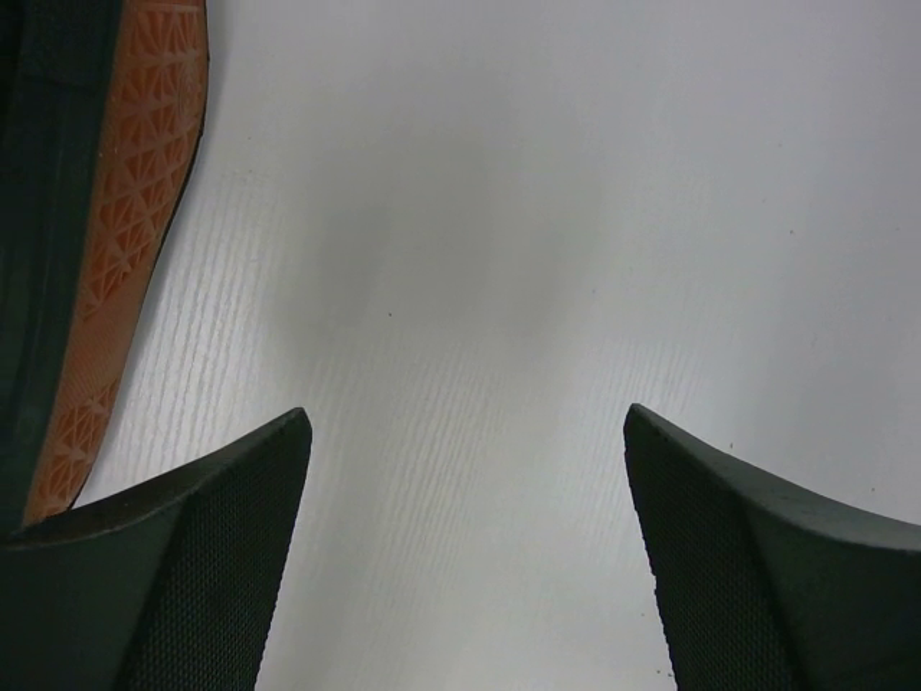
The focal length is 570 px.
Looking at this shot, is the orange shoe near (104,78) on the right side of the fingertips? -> No
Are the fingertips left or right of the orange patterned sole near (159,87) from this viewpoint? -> Right
